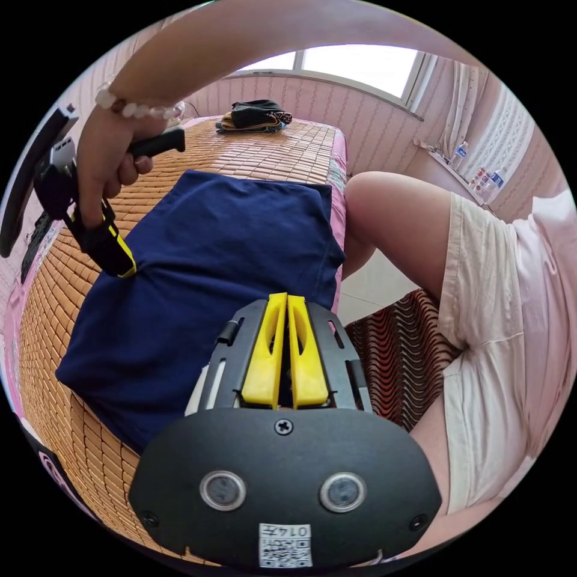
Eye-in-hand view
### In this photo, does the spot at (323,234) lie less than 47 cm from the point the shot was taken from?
yes

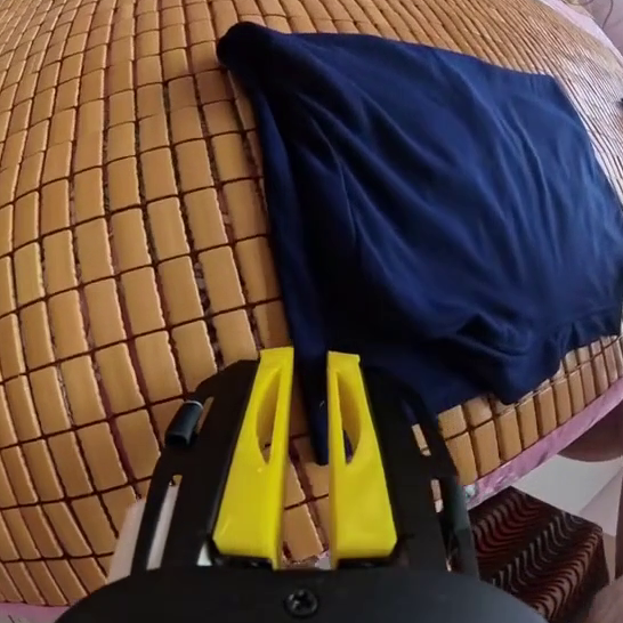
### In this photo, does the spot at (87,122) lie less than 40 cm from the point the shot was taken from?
yes

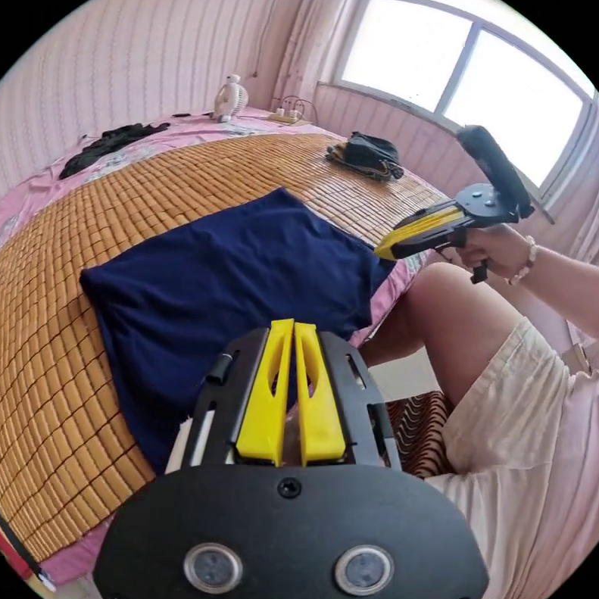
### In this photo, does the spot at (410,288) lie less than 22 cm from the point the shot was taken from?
no

